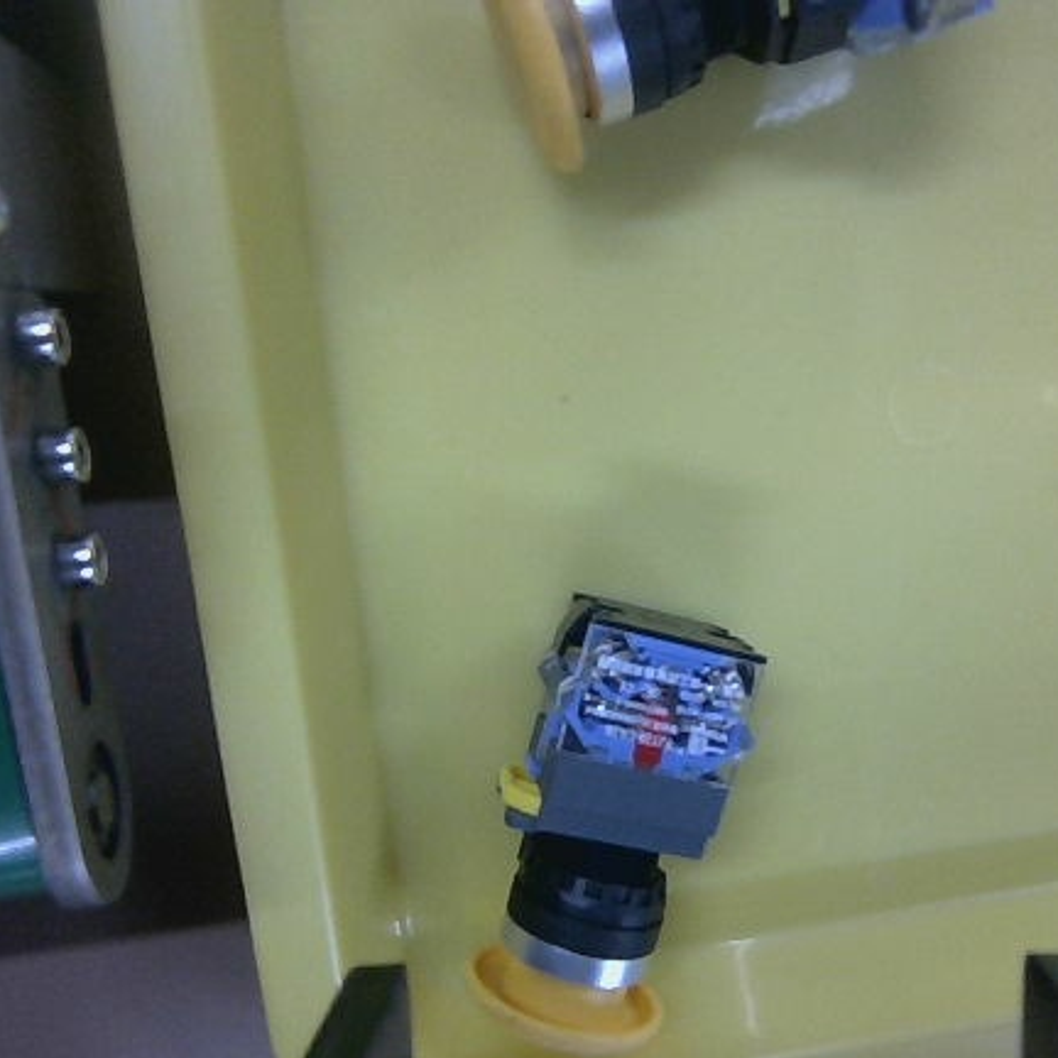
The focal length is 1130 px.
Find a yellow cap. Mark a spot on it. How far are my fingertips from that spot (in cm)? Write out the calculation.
Where the fingertips would meet: pixel (713, 1006), depth ~ 16.0 cm
Yellow cap: pixel (569, 1017), depth ~ 22.4 cm
Ahead = object depth - fingertip depth = 22.4 - 16.0 = 6.4 cm
Right of the fingertips ~ -2.4 cm
Down from the fingertips ~ 2.7 cm
Distance = sqrt(ahead**2 + right**2 + down**2) = sqrt(6.4**2 + (-2.4)**2 + 2.7**2) = 7.3 cm
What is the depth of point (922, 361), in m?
0.22
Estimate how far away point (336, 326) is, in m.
0.20
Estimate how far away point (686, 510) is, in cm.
22.1
